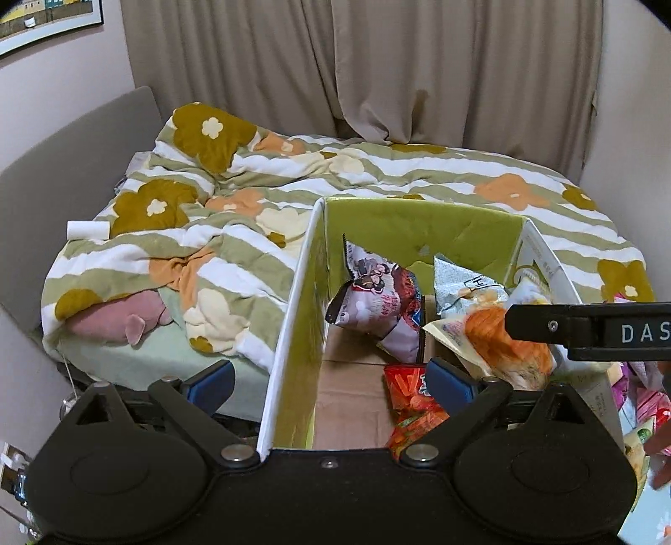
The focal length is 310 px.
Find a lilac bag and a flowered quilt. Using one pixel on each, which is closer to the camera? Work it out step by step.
Lilac bag: at (378, 294), depth ≈ 27.5 cm
Flowered quilt: at (235, 235), depth ≈ 68.9 cm
Depths: 27.5 < 68.9
Closer to the camera: lilac bag
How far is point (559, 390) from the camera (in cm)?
7.7
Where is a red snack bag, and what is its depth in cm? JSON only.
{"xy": [409, 398], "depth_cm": 24.3}
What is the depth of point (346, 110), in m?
1.076
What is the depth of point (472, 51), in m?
0.889
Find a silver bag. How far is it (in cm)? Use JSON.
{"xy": [461, 285], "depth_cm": 29.9}
